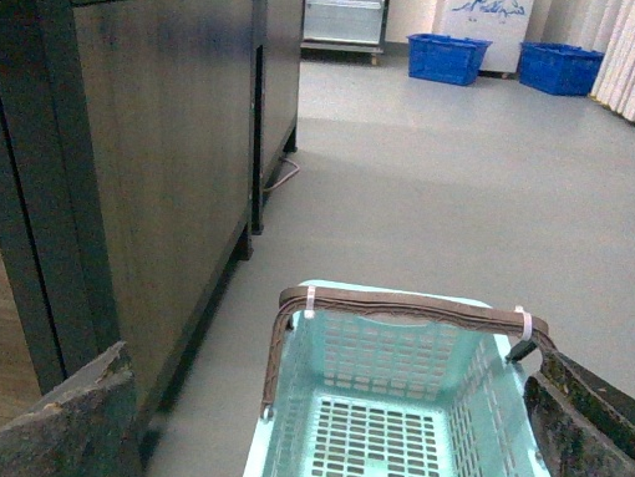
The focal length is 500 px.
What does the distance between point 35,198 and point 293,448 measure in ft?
1.423

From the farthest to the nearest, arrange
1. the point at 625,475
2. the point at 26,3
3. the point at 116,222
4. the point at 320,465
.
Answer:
1. the point at 320,465
2. the point at 116,222
3. the point at 26,3
4. the point at 625,475

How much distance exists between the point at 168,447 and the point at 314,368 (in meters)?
0.243

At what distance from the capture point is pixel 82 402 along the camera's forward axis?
3.09 inches

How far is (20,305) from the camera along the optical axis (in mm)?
418

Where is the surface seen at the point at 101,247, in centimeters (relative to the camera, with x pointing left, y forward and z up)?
(18.4, 41.3, -0.7)

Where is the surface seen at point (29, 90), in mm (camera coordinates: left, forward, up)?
(192, 324, 99)

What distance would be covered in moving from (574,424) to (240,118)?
0.914 m

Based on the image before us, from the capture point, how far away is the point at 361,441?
0.715 m

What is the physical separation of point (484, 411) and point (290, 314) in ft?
0.991

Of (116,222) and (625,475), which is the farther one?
(116,222)

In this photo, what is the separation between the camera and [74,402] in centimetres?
7.7

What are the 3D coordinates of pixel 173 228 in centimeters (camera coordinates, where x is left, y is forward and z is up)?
(18.0, 61.4, 1.2)

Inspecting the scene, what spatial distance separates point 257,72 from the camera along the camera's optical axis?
102.8 centimetres

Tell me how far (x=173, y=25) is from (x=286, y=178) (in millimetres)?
1095

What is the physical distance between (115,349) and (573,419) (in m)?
0.085

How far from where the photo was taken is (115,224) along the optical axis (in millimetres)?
443

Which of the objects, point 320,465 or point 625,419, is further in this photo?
point 320,465

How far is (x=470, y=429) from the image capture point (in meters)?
0.660

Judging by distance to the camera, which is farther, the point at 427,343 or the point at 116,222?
the point at 427,343

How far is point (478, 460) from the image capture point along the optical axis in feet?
1.999

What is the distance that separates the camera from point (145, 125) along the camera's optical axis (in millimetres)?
491

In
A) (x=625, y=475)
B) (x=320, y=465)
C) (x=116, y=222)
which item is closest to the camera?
(x=625, y=475)
